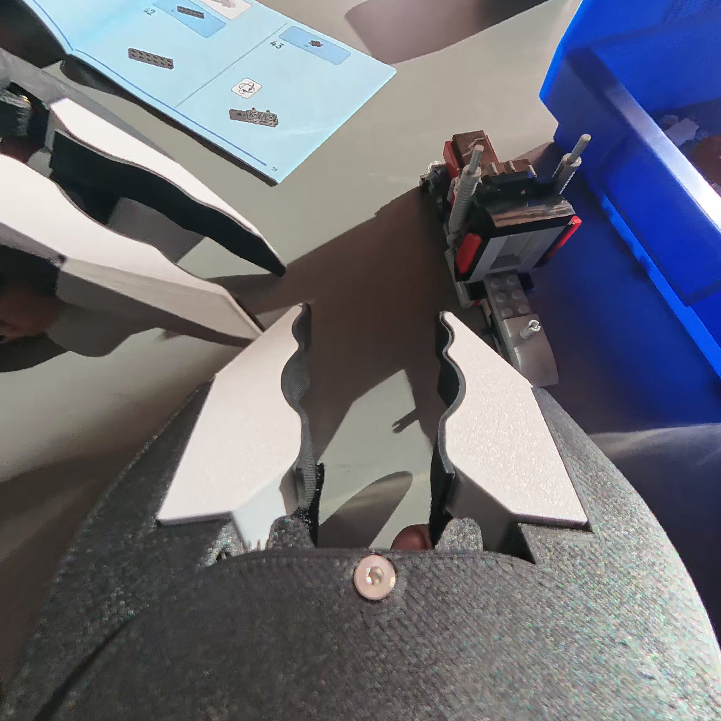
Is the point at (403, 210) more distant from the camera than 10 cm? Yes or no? yes
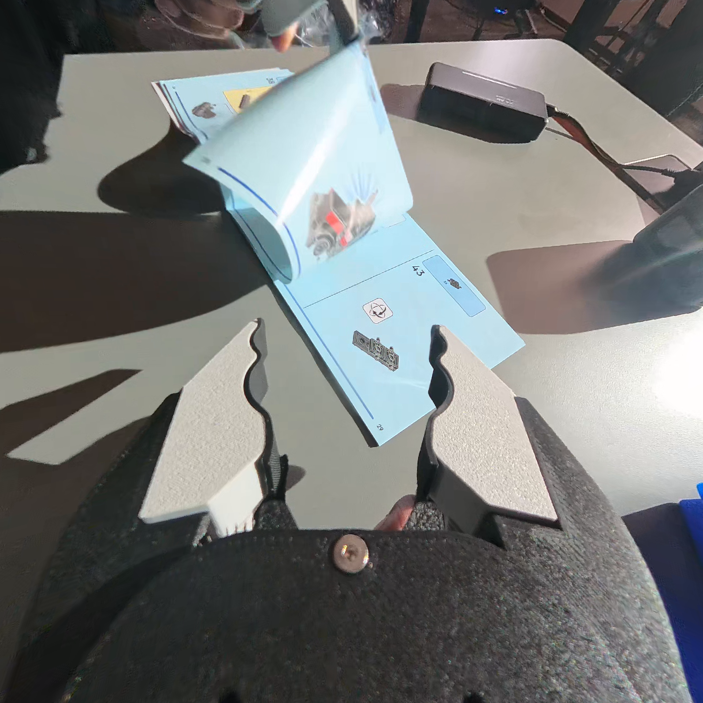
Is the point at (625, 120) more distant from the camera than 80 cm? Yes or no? no
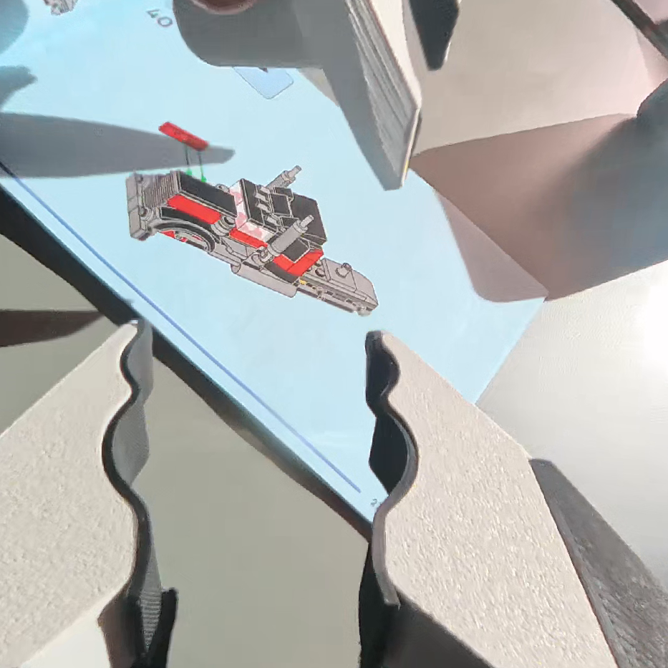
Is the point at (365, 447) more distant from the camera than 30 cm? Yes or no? no
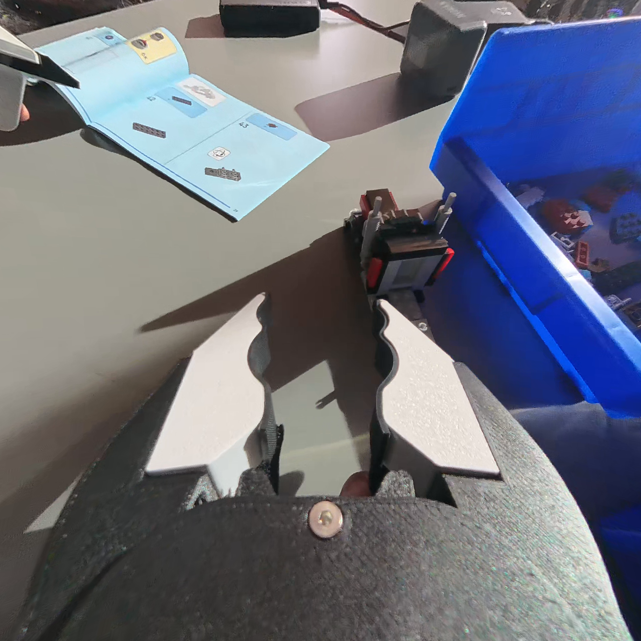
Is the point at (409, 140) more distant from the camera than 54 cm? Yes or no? no
